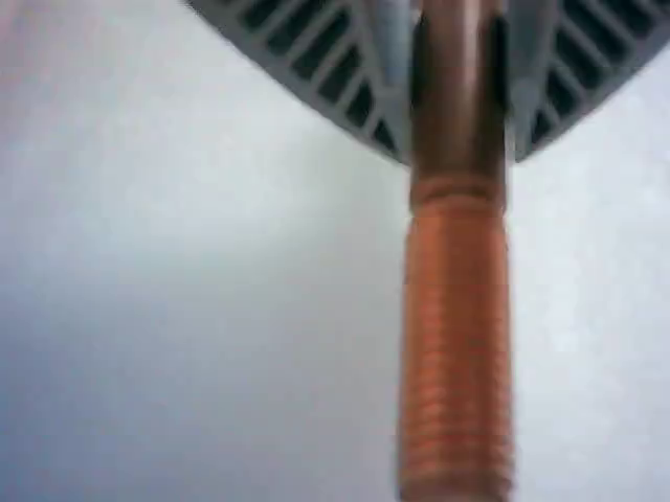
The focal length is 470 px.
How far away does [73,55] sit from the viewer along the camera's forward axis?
0.426 feet

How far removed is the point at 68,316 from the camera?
6.75 inches

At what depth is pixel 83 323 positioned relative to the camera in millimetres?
172

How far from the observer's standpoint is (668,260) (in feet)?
0.41

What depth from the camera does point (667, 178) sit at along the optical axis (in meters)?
0.12
